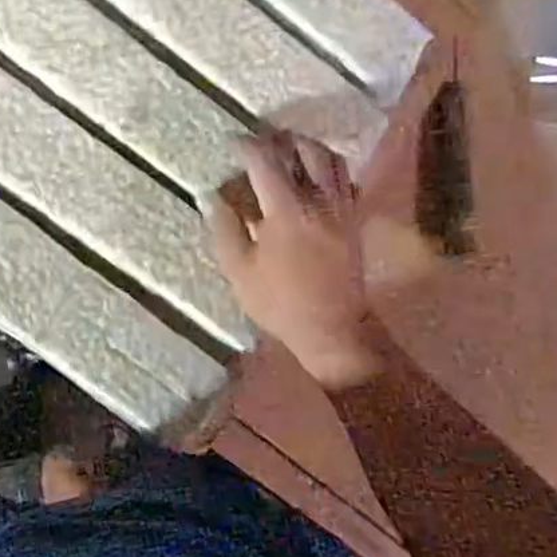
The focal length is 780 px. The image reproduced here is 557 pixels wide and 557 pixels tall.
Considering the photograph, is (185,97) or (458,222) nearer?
(185,97)

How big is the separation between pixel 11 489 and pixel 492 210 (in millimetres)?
470

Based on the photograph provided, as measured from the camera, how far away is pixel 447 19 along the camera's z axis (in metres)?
0.71

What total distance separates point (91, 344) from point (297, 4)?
11.45 inches

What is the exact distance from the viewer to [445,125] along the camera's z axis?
68.1 centimetres

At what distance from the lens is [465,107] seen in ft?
2.25

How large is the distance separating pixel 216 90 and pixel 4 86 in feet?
0.49

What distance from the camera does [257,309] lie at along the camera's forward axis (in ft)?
1.69

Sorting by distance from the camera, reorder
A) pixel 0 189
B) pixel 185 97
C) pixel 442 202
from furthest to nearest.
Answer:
pixel 442 202 → pixel 185 97 → pixel 0 189

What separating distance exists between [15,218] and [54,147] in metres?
0.06

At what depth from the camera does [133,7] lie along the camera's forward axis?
54.2 centimetres

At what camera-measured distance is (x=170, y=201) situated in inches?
21.33

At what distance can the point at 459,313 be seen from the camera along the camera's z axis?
700 millimetres

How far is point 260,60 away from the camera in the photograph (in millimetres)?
577

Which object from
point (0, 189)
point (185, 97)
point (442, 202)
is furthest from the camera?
point (442, 202)

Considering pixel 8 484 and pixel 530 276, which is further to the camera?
pixel 530 276

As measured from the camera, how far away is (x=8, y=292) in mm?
494

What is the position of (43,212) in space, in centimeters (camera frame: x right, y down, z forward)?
(-15.7, -4.5, 50.5)

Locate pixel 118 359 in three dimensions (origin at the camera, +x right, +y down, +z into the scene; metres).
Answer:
(-0.109, 0.055, 0.519)

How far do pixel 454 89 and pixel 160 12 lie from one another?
25.5 cm

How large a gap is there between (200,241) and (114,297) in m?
0.07

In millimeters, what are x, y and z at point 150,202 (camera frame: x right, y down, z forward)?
(-89, -52, 536)
